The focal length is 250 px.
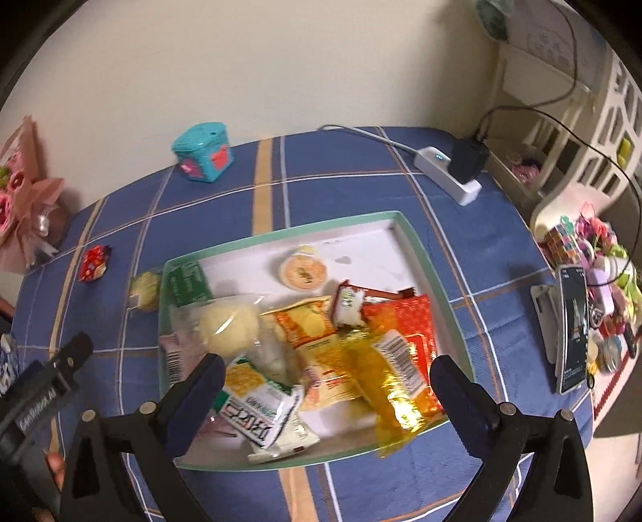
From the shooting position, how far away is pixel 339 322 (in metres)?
0.220

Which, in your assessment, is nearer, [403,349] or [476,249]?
[403,349]

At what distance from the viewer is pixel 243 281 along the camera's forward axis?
27.1cm

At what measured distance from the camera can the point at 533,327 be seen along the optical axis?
0.759 feet

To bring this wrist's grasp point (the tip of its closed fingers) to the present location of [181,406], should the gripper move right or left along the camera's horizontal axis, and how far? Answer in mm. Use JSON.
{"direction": "left", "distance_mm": 49}

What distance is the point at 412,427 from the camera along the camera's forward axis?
14.7cm

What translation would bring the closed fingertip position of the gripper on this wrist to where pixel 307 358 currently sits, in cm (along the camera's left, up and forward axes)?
(1.5, -2.4, 6.1)

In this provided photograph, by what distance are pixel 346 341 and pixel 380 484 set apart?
0.148 meters

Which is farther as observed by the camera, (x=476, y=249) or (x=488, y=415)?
(x=476, y=249)

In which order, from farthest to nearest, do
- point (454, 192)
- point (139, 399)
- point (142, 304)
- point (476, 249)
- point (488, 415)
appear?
point (454, 192), point (476, 249), point (142, 304), point (139, 399), point (488, 415)

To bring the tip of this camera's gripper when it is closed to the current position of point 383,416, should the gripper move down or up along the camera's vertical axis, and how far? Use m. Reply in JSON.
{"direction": "down", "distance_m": 0.061}

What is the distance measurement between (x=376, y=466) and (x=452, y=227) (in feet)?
1.002

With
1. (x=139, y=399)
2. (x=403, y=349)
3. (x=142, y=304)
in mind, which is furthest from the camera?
(x=142, y=304)

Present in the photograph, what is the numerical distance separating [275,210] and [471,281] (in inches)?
10.68

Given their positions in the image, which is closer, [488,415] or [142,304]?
[488,415]

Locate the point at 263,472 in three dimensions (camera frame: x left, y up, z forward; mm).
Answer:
(57, -178, 177)

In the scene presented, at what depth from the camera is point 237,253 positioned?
27.7 centimetres

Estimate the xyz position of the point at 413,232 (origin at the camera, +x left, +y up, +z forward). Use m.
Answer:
(-0.101, 0.056, 0.262)

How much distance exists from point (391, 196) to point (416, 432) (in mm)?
297

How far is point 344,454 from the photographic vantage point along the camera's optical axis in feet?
0.548

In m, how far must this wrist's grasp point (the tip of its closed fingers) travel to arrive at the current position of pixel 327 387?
0.074

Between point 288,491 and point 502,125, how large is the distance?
773 millimetres

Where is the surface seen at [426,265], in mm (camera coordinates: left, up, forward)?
(-109, 18, 248)

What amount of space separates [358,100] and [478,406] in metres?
0.510

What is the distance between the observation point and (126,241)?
0.316 meters

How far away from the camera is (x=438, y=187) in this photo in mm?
344

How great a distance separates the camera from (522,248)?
0.289 m
